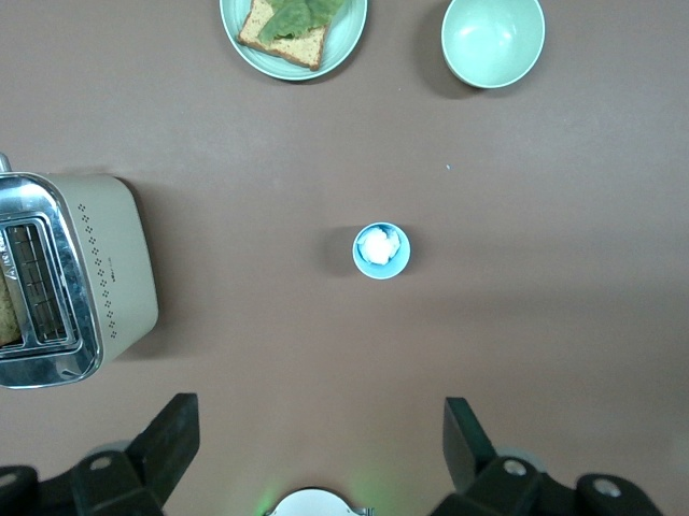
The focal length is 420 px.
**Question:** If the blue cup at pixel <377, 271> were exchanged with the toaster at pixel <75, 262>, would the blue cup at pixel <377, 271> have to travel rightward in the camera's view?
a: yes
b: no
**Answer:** b

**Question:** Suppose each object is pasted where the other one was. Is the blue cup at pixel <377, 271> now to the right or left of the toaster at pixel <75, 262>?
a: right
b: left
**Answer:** b

